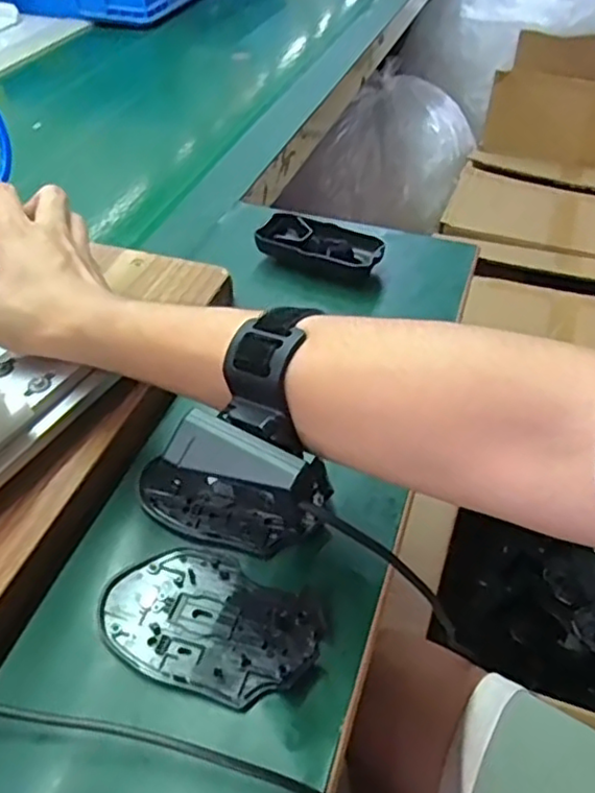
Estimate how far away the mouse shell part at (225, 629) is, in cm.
36.1
